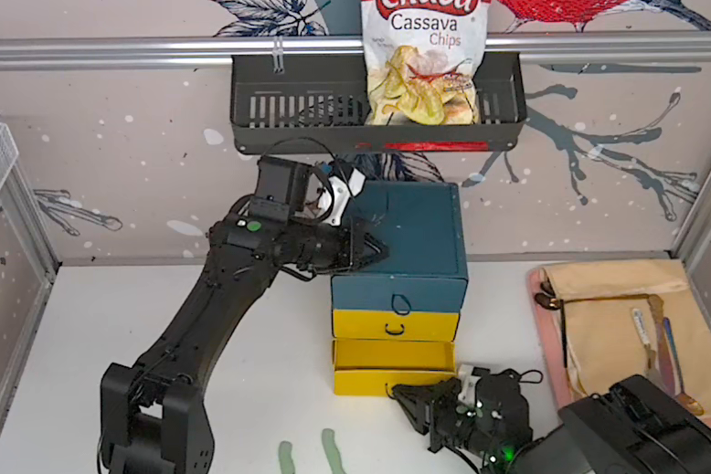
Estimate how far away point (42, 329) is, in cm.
115.2
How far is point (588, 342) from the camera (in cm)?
109.7
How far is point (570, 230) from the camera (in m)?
1.240
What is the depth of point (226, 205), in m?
1.202
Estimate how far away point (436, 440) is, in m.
0.947
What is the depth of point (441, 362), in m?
1.074
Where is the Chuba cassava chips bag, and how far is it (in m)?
(426, 5), 0.835 m
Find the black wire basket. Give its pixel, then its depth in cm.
(281, 102), 95.8 cm
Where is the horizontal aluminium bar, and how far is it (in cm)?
(646, 49), 94.6 cm
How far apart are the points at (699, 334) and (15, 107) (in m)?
1.158
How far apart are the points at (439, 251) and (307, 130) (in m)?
0.318
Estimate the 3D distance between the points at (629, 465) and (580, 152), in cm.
72.6
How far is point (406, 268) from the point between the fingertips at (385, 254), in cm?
4.0
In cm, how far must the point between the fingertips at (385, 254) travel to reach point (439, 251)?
7.6
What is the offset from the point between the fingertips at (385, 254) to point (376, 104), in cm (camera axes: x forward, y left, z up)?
-3.4, 1.4, 19.9
